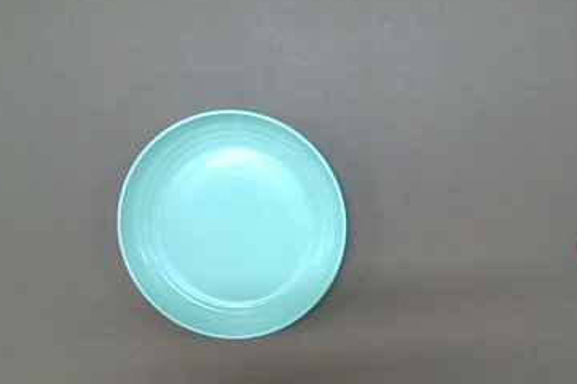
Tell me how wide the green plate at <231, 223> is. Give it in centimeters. Edge to edge, the green plate at <231, 223> spans 19.7 centimetres.
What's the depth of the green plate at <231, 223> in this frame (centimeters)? The green plate at <231, 223> lies at roughly 54.7 centimetres from the camera.
